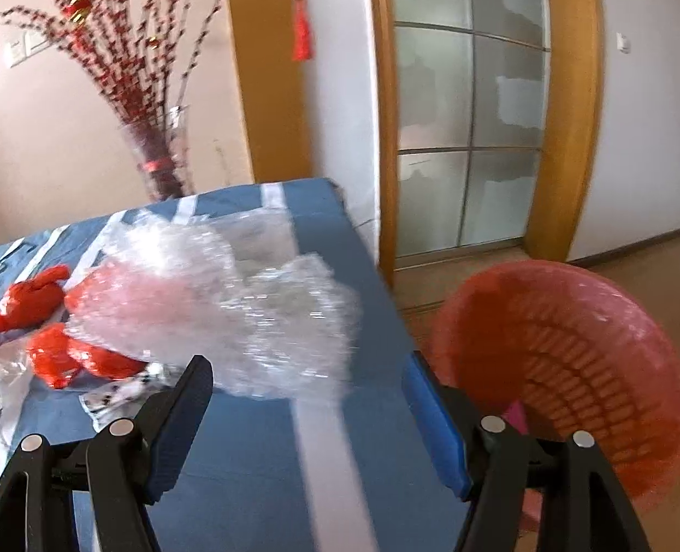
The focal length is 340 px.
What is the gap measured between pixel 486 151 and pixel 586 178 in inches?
19.20

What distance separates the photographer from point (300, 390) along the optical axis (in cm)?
19.1

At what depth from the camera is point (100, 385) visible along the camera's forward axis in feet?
0.66

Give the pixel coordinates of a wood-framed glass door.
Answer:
(467, 98)

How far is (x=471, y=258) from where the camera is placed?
161.5 cm

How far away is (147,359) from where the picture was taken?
17.8cm

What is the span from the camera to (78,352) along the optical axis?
0.19 metres

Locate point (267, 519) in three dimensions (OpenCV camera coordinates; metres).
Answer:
(-0.034, 0.128, 0.139)

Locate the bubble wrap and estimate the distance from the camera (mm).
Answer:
(227, 311), 207 mm

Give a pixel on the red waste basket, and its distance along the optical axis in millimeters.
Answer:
[577,354], 335 millimeters

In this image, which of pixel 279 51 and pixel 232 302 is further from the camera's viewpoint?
pixel 279 51

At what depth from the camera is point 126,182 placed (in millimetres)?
783

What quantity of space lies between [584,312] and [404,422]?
0.28 metres

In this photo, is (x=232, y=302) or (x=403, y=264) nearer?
(x=232, y=302)

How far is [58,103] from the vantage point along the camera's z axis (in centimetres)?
58.2

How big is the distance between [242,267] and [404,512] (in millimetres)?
189

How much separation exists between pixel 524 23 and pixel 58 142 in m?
1.79

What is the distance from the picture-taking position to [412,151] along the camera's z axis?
125.3cm

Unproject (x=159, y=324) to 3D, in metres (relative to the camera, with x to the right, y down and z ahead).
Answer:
(-0.113, 0.031, 0.190)

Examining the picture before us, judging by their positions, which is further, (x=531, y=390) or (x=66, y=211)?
(x=66, y=211)
